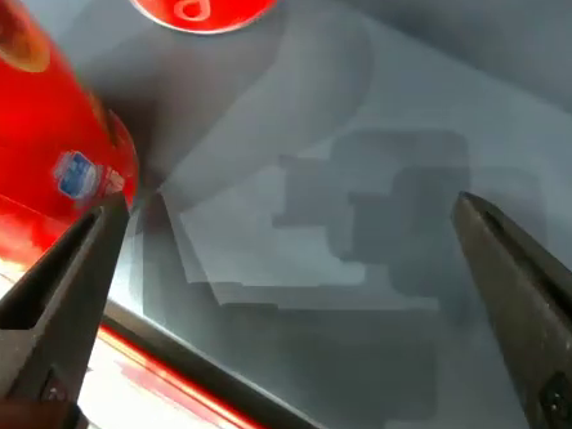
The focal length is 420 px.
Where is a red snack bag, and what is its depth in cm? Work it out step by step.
Position in the image: (197, 10)
Endpoints: (141, 11), (266, 11)
Apparent span = 266 - 141 = 125 px
Actual span ≈ 4.8 cm
Depth = focal length · actual span / apparent span = 420 · 4.8 / 125 = 16.1 cm
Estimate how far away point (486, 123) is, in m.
0.15
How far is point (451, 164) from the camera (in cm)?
15.1
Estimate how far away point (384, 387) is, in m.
0.13
